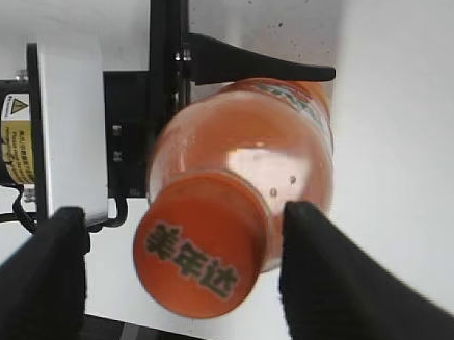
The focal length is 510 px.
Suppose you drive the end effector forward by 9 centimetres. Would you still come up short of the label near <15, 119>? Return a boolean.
True

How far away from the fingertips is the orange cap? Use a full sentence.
The gap from the gripper tips to the orange cap is around 2.0 centimetres.

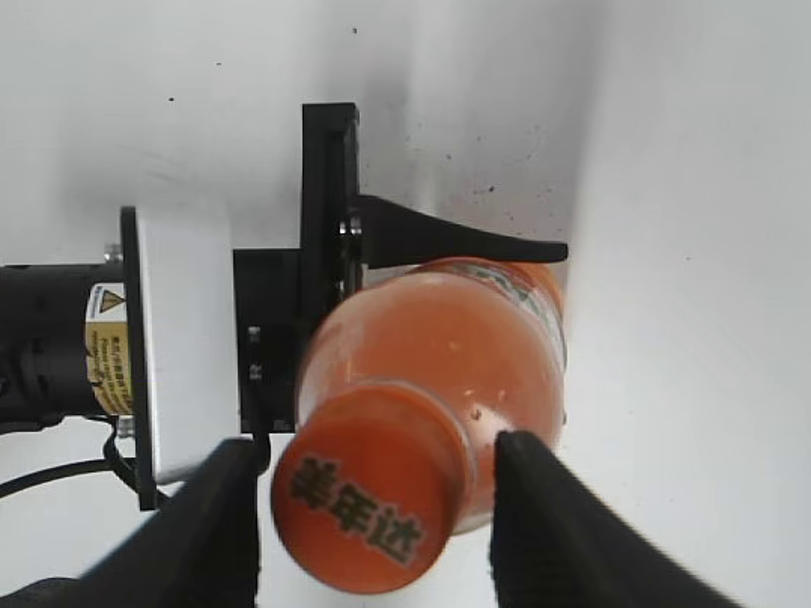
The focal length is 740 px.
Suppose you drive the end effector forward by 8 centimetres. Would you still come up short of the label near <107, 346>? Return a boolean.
True

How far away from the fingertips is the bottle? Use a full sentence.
The gap from the gripper tips to the bottle is around 2.5 centimetres.

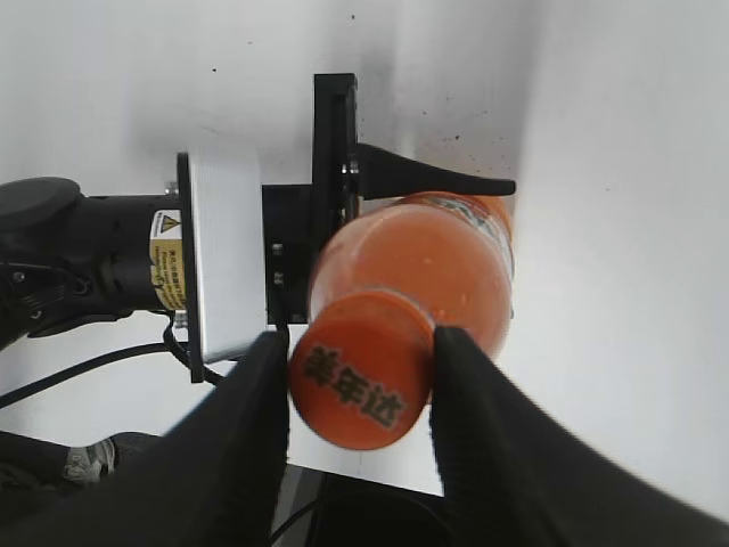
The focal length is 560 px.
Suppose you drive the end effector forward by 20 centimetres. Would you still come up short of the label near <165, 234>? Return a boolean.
False

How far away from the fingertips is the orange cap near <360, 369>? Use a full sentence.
The gap from the gripper tips to the orange cap near <360, 369> is around 1.6 centimetres.

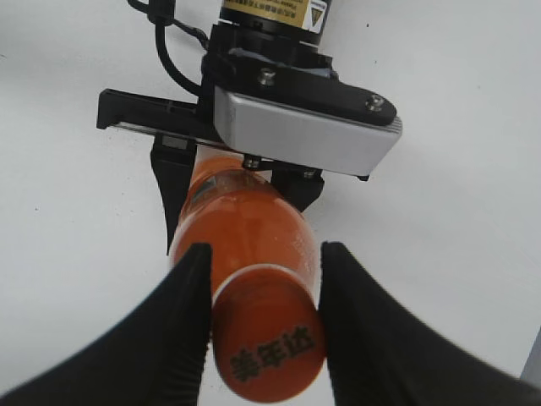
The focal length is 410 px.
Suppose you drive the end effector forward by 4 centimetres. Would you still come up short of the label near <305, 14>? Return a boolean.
True

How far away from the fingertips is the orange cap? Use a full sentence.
The gap from the gripper tips to the orange cap is around 2.4 centimetres.

